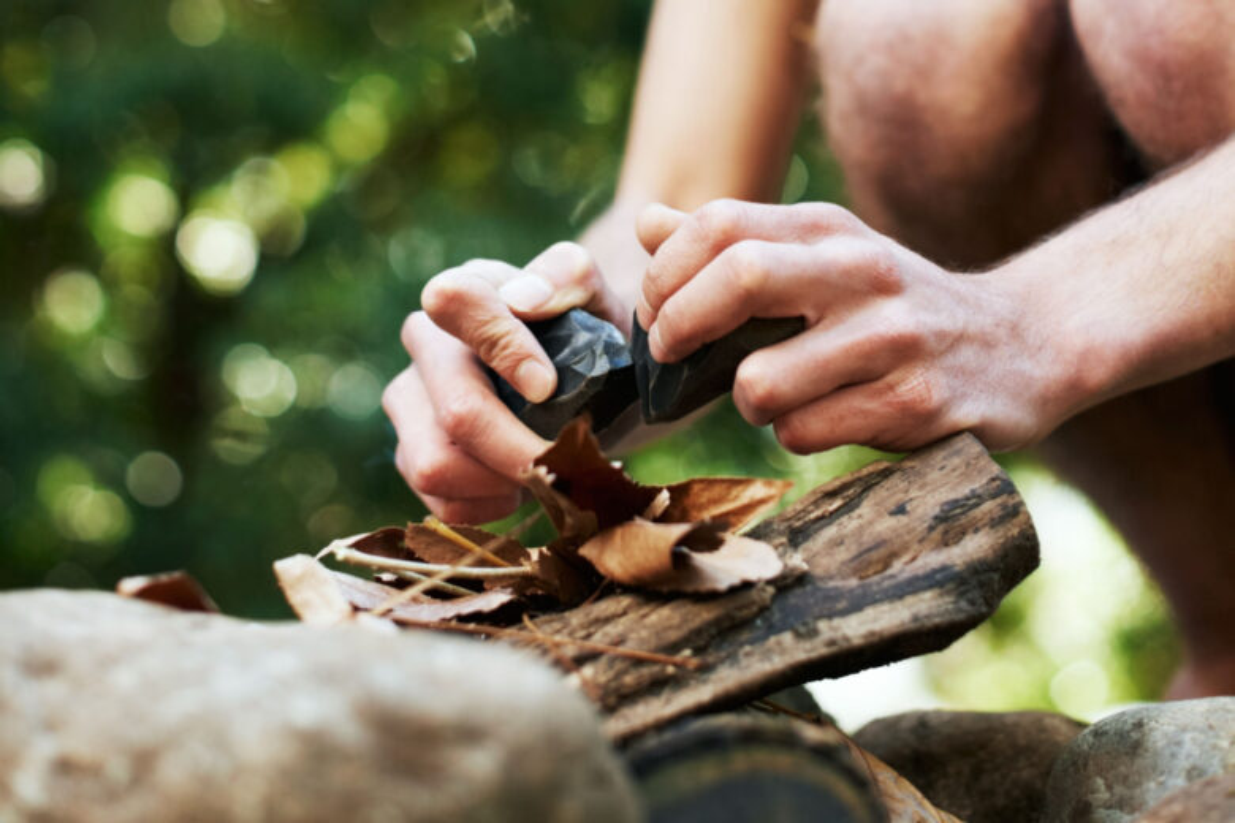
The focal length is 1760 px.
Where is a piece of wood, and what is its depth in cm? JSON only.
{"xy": [841, 605], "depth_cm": 52.7}
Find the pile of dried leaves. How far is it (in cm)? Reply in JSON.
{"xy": [554, 570], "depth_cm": 55.7}
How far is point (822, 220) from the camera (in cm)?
59.0
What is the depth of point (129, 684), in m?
0.432
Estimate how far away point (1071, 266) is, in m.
0.642
